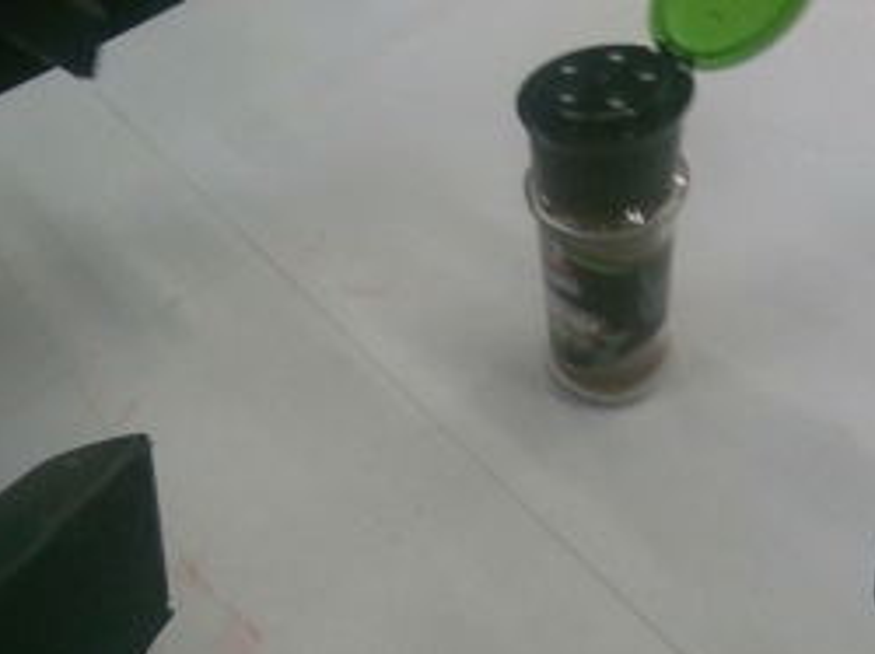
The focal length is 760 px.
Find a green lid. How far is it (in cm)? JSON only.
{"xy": [726, 40], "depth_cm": 17.5}
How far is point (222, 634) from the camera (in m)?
0.228
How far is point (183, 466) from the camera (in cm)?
26.7
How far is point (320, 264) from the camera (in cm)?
31.6
